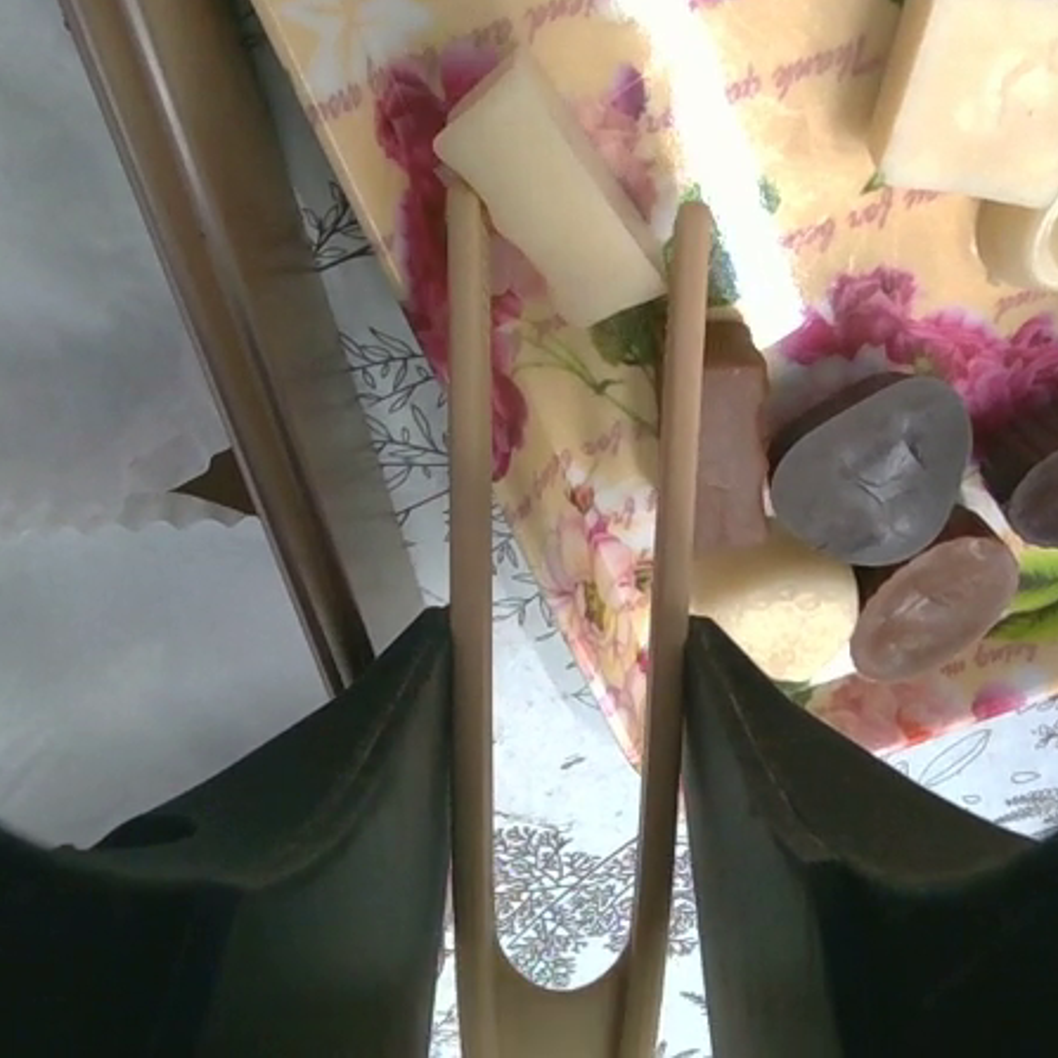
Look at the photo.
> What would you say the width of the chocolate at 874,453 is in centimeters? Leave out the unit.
3.1
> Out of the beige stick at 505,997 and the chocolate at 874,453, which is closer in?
beige stick
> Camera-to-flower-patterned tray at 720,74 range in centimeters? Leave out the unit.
14.7
